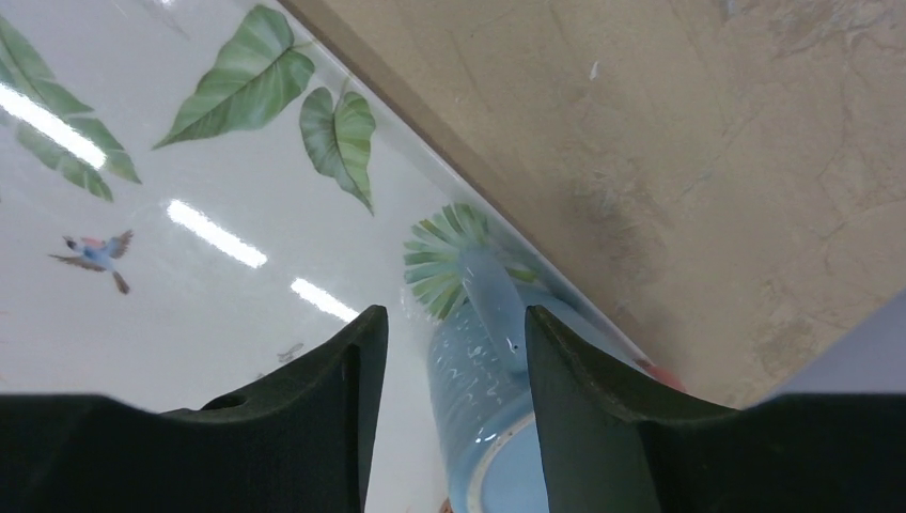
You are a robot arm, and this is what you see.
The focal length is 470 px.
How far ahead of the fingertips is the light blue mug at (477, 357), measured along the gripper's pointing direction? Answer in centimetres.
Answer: Looks like 1.5 centimetres.
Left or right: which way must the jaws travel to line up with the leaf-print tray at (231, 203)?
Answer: Easy: left.
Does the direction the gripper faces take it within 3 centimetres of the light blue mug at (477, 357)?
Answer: nope
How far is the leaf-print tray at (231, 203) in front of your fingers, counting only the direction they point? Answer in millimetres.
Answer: Around 62 millimetres forward.
